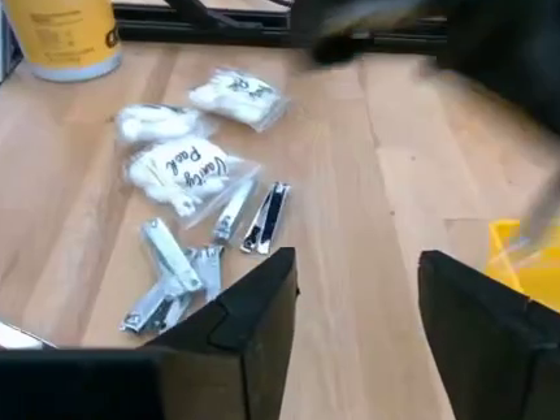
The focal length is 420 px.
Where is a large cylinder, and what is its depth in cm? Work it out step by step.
Pixel: (52, 9)
Edge pixels: (10, 23), (110, 3)
Span in the image = sqrt((110 - 10)^2 + (23 - 3)^2) = 102 px
True span: about 10.4 cm
Depth = focal length * true span / span in the image = 420 * 10.4 / 102 = 42.8 cm
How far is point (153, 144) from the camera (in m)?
0.392
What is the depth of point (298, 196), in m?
0.393
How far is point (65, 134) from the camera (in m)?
0.427
